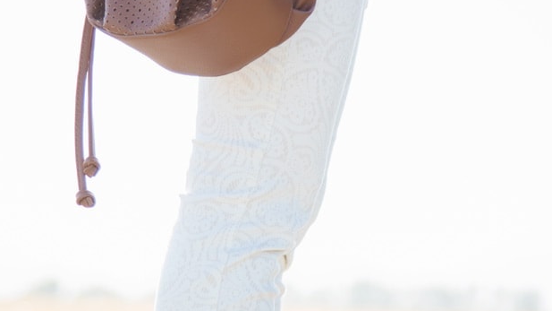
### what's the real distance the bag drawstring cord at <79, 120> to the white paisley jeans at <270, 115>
About 20 centimetres.

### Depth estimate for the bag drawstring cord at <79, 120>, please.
The bag drawstring cord at <79, 120> sits about 131 centimetres away.

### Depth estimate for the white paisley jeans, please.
The depth is 124 centimetres.

